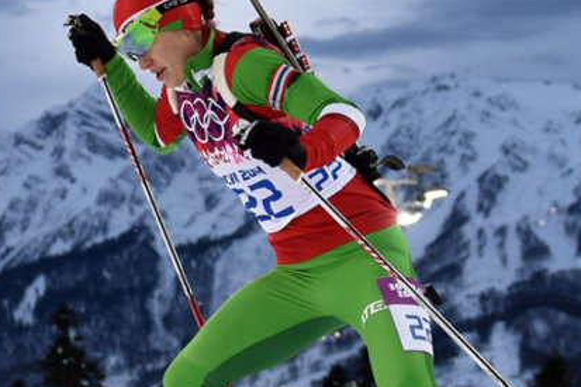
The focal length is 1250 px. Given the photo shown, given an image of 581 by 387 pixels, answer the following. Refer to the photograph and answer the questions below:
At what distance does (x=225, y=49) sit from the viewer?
3540 mm

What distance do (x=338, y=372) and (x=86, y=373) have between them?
11.5 m

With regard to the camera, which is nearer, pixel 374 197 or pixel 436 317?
pixel 436 317

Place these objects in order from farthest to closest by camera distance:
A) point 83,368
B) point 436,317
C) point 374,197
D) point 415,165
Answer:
point 83,368 > point 415,165 > point 374,197 > point 436,317

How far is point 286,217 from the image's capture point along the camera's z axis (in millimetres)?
3571

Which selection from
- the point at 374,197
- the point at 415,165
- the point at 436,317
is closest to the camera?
the point at 436,317

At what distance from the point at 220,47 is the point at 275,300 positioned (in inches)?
29.0

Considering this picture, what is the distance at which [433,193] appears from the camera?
56.1ft

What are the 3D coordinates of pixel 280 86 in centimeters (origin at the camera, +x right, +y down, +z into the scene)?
(-3, -28, 335)

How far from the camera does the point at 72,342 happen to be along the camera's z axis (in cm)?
5769

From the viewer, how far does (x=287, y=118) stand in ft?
11.7

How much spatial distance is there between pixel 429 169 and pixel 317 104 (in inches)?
478

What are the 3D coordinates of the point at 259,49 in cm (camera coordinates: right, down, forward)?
(-8, -39, 344)

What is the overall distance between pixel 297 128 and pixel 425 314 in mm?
702

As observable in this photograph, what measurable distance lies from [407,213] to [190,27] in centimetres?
1406

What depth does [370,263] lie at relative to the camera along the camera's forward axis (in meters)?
3.38

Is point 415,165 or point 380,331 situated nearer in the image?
point 380,331

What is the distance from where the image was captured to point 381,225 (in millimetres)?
3624

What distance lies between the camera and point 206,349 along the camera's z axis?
3576mm

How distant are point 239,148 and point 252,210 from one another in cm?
35

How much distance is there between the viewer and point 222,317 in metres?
3.60

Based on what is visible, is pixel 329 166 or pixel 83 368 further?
pixel 83 368

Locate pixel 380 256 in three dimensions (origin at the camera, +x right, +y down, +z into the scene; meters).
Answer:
(0.23, 0.16, 3.25)
